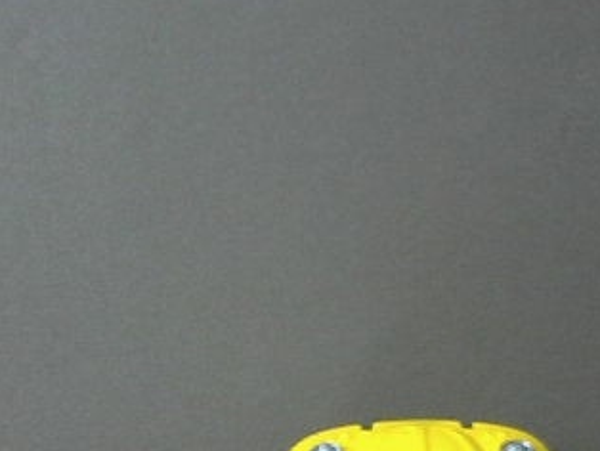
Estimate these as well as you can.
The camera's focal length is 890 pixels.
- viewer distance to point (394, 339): 178 mm.
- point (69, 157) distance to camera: 189 mm.
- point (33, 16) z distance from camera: 194 mm.
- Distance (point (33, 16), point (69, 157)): 31 mm.
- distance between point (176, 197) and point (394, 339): 53 mm.
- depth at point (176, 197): 186 mm.
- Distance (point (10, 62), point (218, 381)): 79 mm.
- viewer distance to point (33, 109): 191 mm.
